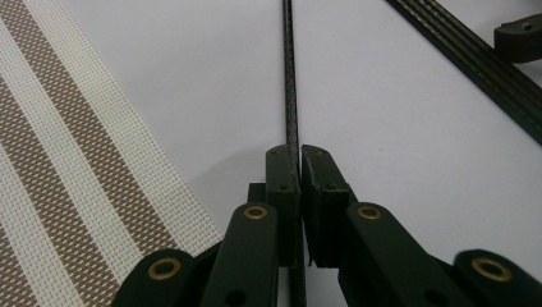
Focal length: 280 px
If you measured straight from point [364, 51] to point [162, 229] with a ruler, what would you get? Roughly is fine.
123 millimetres.
Which is the more distant of point [237, 102] and point [306, 227]?
Point [237, 102].
Point [60, 35] vs point [162, 229]: is the first one nearer the camera?
No.
Depth of point [472, 50] minus depth of point [367, 207]? Roughly is fine.
68 millimetres.
Find the real distance, not the image one, between point [472, 50] and point [306, 227]. Roughly is fine.
130 millimetres.
